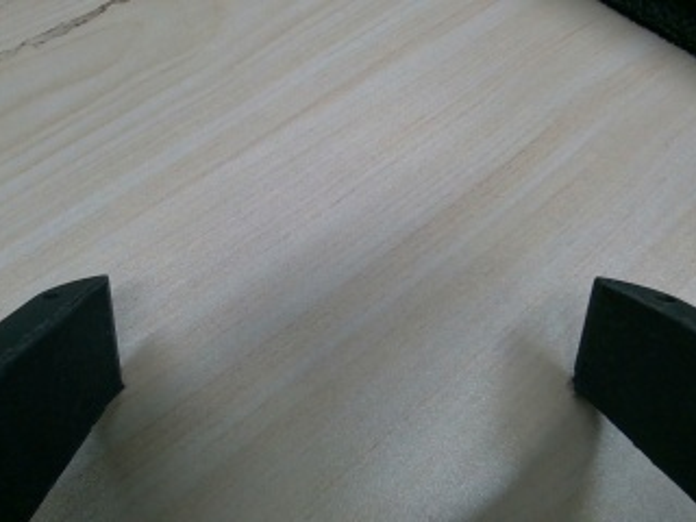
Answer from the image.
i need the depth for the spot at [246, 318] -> Depth: 10.2 cm.
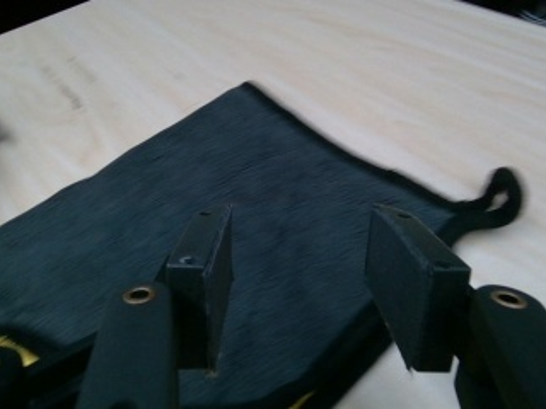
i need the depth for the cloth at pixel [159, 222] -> Depth: 20.9 cm.
